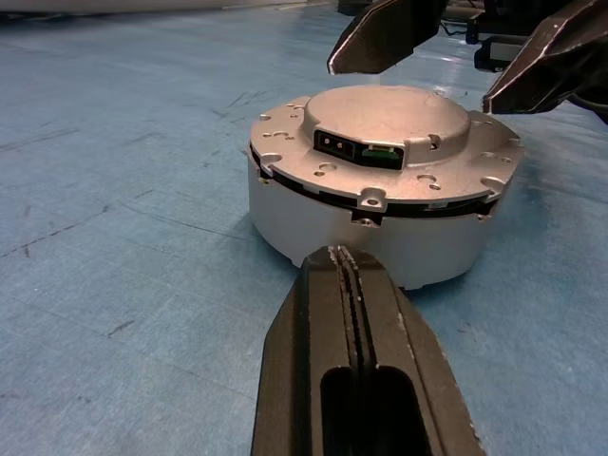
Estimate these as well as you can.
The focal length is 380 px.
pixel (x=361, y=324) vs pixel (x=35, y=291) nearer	pixel (x=361, y=324)
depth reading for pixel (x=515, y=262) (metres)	0.14
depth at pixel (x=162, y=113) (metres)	0.23
